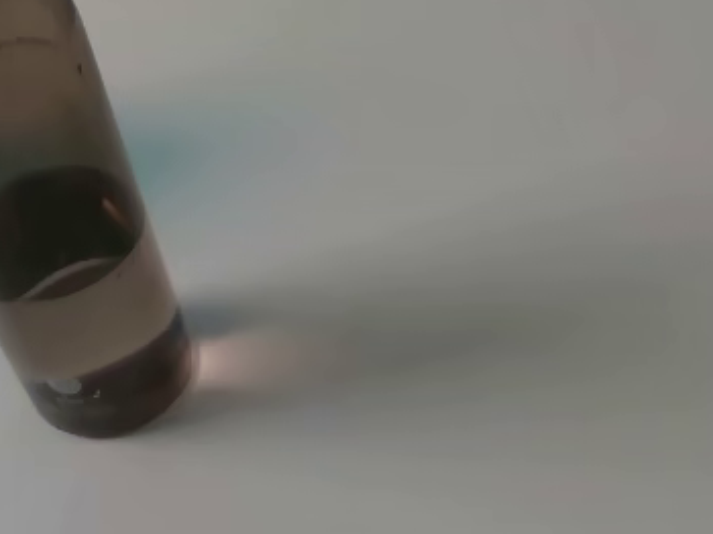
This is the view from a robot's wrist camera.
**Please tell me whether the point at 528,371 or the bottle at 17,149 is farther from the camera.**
point at 528,371

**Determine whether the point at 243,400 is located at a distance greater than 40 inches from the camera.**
no

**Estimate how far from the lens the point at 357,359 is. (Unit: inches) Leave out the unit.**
18.2

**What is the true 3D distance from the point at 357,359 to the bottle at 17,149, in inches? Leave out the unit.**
6.7

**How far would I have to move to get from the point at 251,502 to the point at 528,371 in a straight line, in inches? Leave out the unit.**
4.3

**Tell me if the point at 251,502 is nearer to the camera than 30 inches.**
yes

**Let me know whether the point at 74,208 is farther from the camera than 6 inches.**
yes

